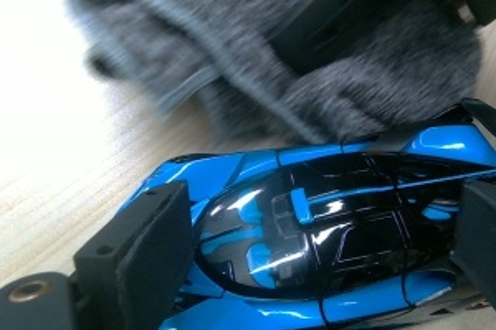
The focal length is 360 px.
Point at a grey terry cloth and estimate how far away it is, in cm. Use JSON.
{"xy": [179, 32], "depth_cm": 11.7}
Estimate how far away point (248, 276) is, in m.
0.087
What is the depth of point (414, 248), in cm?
8.9
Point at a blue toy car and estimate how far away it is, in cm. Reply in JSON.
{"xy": [321, 271], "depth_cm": 8.6}
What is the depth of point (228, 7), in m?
0.122
